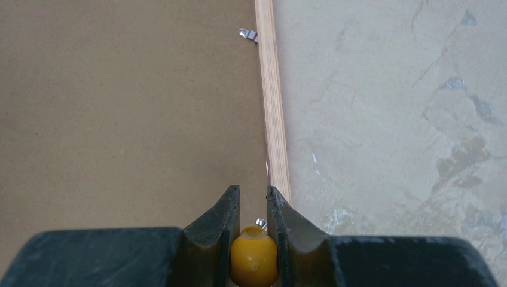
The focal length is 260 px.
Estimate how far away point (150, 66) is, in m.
0.222
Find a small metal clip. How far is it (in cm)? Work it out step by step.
Pixel: (249, 34)
Edge pixels: (238, 30), (257, 37)
Span in the image = √((257 - 238)² + (37 - 30)²) = 20 px
Actual span ≈ 1.8 cm
Distance from the camera = focal length × actual span / span in the image = 260 × 1.8 / 20 = 23.4 cm
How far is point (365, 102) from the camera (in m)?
0.246
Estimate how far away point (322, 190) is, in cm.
23.7
